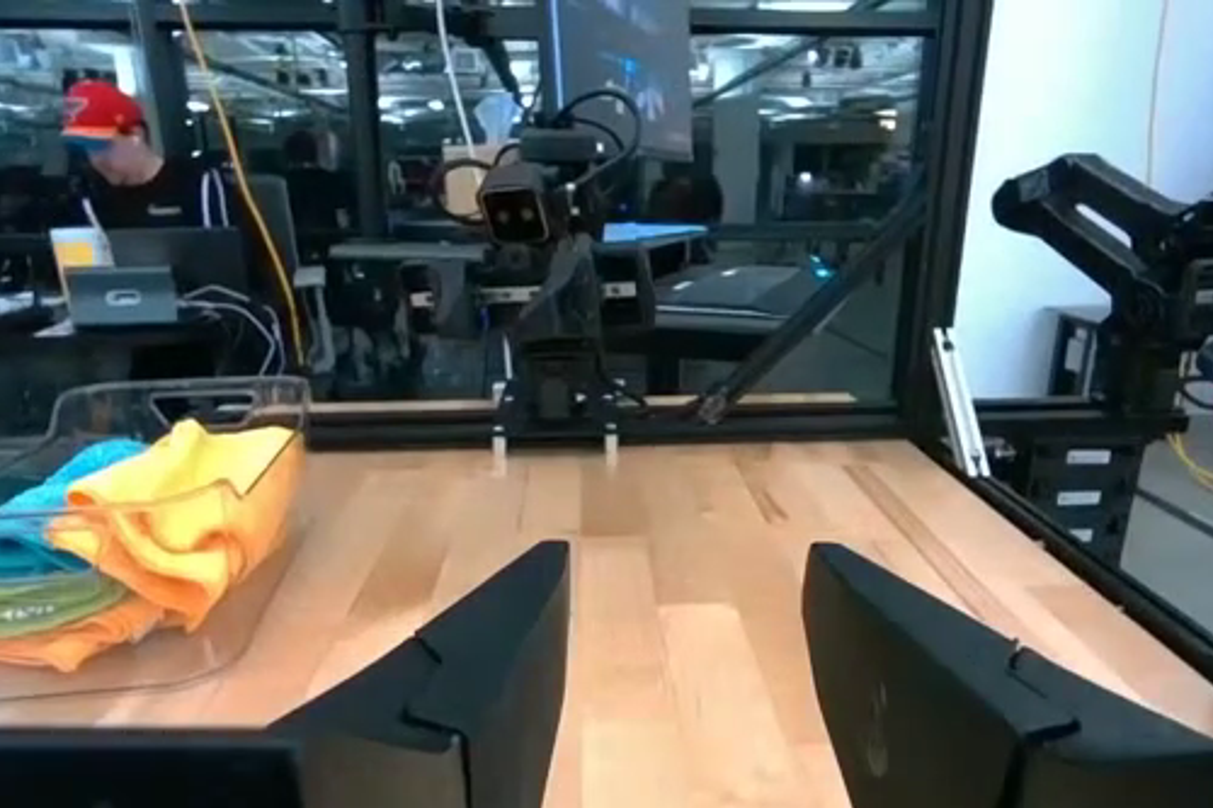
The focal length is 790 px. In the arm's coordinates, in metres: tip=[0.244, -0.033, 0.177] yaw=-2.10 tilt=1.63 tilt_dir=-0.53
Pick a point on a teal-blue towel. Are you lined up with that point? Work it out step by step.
Teal-blue towel: at (6, 539)
Spot straight below the gripper: below the picture
Error right in the picture: about -0.312 m
Error up in the picture: about 0.251 m
Picture right, in the arm's axes = (cos(yaw), sin(yaw)) = (cos(-2.10), sin(-2.10)) = (-0.505, -0.863)
Picture up, in the arm's axes = (-sin(yaw), cos(yaw)) = (0.863, -0.505)
Move = error right * picture right + error up * picture up = -0.312 * (-0.505, -0.863) + 0.251 * (0.863, -0.505) = (0.374, 0.143) m
New position = tip + move = (0.244, -0.033) + (0.374, 0.143) = (0.618, 0.110) m
Length of the move = sqrt(0.374^2 + 0.143^2) = 0.400 m
Lined up (within 0.02 m)? 0.400 >= 0.02, so no
